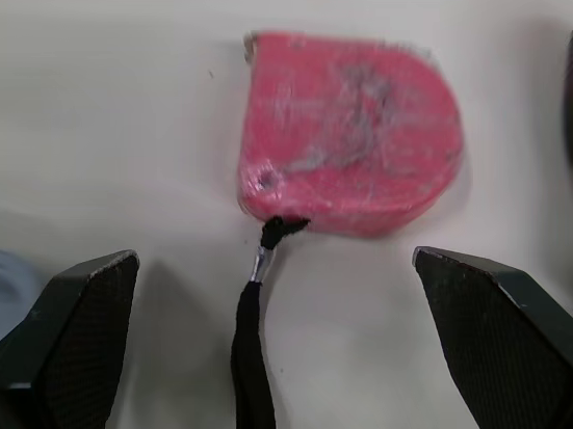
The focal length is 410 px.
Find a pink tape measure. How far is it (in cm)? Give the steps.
Location: (349, 135)
Edges: (243, 129), (463, 145)
Apparent span = √((463 - 243)² + (145 - 129)²) = 221 px
Actual span ≈ 5.7 cm
Depth = focal length · actual span / apparent span = 410 · 5.7 / 221 = 10.6 cm
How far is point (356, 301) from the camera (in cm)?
10.2
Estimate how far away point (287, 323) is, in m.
0.101
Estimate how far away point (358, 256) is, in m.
0.107
